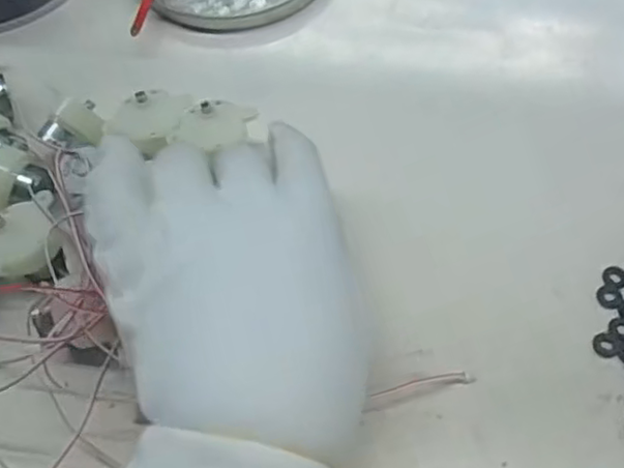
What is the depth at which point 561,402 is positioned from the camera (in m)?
0.273

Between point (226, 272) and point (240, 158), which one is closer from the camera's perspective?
point (226, 272)

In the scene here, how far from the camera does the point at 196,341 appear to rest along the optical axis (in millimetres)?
209

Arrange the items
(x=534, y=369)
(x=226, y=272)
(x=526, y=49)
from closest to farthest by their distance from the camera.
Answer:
(x=226, y=272) → (x=534, y=369) → (x=526, y=49)

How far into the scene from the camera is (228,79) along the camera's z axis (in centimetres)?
36.7

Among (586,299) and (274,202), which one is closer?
(274,202)

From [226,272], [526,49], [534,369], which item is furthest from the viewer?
[526,49]

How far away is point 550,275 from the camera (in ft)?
0.980

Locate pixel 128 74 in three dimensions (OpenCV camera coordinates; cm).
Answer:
(-10.1, -8.8, 37.4)

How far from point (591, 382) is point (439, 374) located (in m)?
0.062

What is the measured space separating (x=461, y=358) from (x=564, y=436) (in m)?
0.049

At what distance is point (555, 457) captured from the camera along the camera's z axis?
262 mm

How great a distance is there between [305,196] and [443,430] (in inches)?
4.20

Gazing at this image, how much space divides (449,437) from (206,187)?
135mm

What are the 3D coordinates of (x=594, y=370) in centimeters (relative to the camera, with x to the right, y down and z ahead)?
(11.6, 5.6, 27.9)

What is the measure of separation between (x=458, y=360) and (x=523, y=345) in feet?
0.094

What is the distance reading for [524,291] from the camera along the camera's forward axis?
296 mm

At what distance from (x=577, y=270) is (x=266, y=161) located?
146 mm

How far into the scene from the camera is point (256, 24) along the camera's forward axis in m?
0.396

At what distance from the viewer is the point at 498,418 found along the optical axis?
0.270 meters

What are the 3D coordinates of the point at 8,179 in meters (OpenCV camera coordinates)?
(-0.142, -0.025, 0.317)

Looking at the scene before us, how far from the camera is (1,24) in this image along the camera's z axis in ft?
1.342
